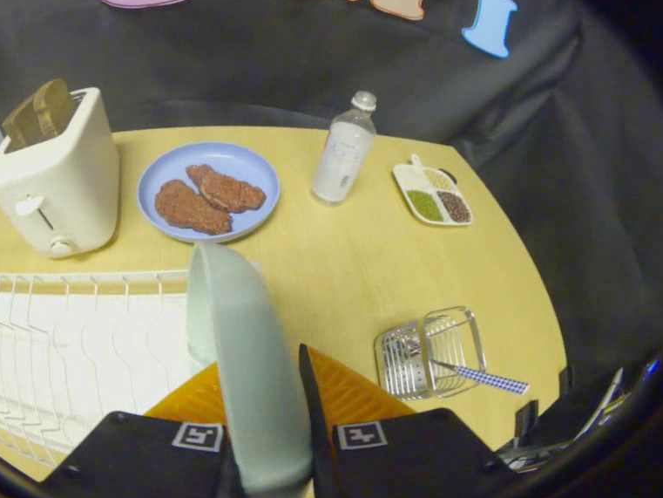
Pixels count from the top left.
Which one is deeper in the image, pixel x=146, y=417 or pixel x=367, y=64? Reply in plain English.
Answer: Of the two, pixel x=367, y=64 and pixel x=146, y=417, the farther is pixel x=367, y=64.
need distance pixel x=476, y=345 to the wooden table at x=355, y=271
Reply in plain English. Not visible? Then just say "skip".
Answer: The distance from pixel x=476, y=345 to the wooden table at x=355, y=271 is 18.4 centimetres.
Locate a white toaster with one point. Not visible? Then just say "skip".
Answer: x=58, y=175
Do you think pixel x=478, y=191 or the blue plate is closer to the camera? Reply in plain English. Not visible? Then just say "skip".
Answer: In this photo, of pixel x=478, y=191 and the blue plate, the one closer to the camera is the blue plate.
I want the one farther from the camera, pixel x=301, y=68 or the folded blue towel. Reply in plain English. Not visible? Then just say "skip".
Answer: skip
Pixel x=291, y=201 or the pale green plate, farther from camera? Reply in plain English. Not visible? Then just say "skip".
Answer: For pixel x=291, y=201 versus the pale green plate, the deeper object is pixel x=291, y=201.
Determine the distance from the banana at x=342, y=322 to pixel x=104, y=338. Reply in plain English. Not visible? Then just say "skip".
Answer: skip
